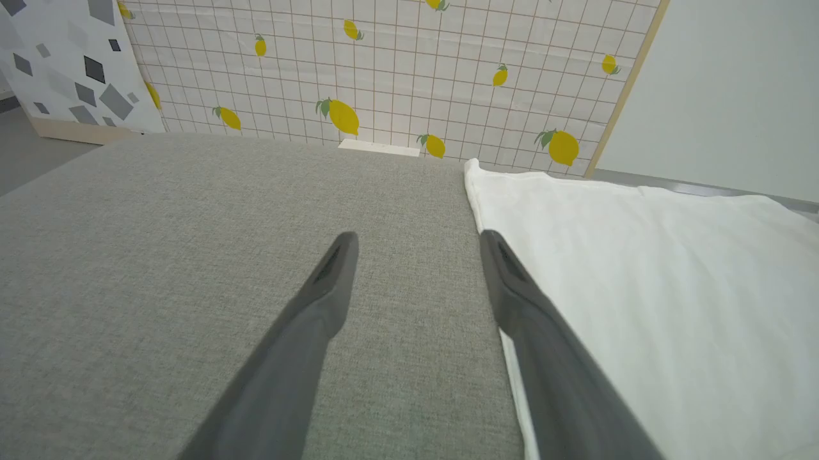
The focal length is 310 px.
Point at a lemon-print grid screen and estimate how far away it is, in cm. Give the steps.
Pixel: (384, 70)
Edges: (155, 88), (630, 88)
Apparent size = 630 - 155 = 475 px
True size: about 127.3 cm
Depth = focal length * true size / apparent size = 310 * 127.3 / 475 = 83.1 cm
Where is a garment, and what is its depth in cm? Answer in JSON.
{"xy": [652, 267], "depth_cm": 22.9}
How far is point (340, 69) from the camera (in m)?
0.787
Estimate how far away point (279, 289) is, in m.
0.190
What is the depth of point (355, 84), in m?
0.804
